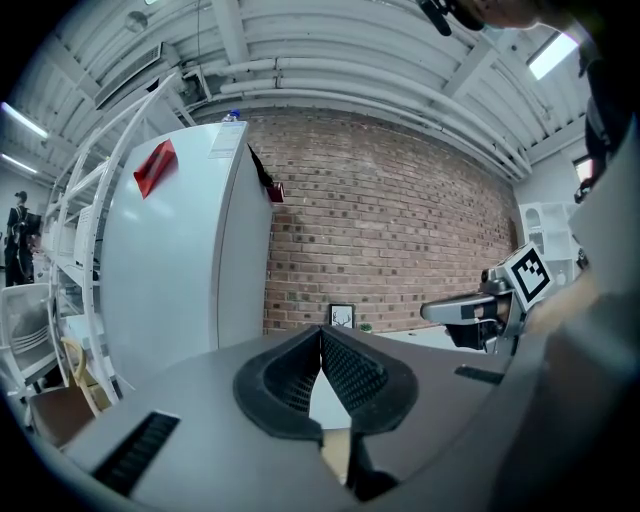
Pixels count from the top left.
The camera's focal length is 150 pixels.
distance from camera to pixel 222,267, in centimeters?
Estimated at 33.8 cm.
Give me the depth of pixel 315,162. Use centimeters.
Pixel 315,162 sits about 97.9 cm away.
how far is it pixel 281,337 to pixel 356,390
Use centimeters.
Straight line: 5.1 cm.
